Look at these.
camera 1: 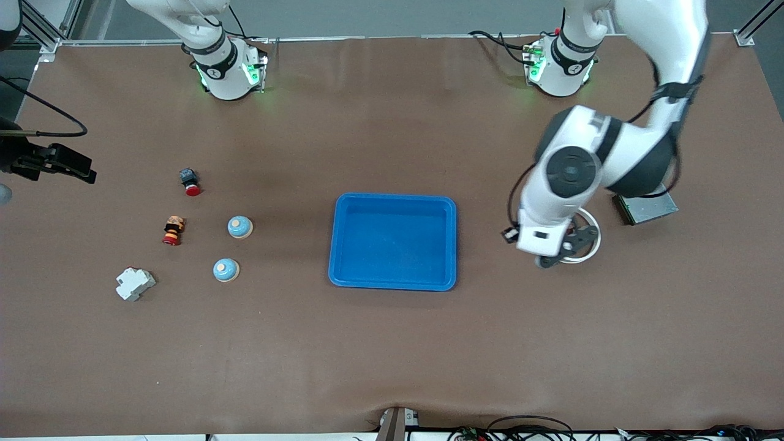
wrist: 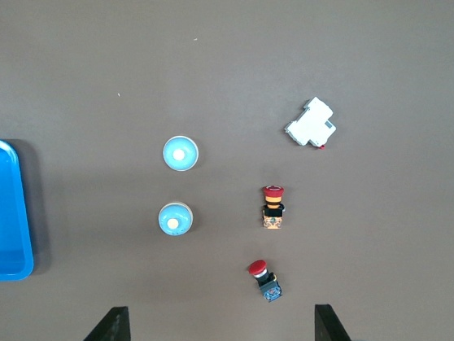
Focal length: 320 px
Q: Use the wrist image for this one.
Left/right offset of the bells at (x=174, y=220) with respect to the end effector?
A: 10.9cm to the left
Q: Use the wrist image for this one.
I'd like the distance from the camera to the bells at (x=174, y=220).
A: around 57.0cm
